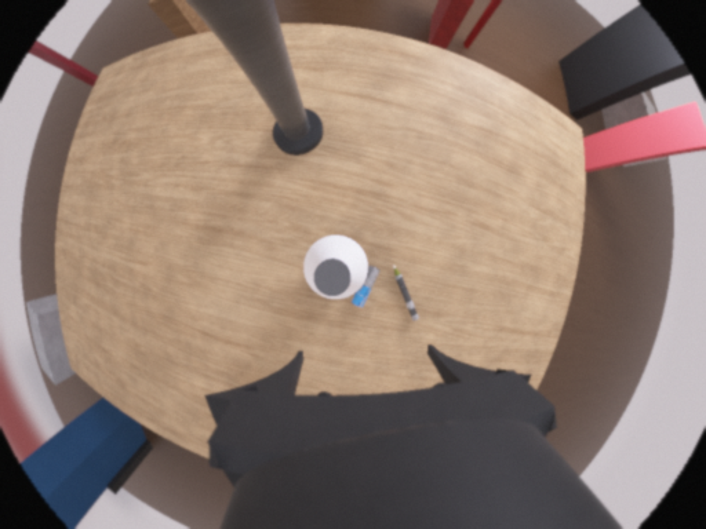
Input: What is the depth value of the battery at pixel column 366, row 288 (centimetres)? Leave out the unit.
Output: 39.4
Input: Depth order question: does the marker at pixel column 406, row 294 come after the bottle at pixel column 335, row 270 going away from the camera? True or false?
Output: True
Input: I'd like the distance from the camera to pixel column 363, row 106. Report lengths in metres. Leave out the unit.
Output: 0.380
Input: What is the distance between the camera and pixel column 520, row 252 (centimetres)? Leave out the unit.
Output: 41.9
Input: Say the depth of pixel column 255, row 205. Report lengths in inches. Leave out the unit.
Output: 15.5
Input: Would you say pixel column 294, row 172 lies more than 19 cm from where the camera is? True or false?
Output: True
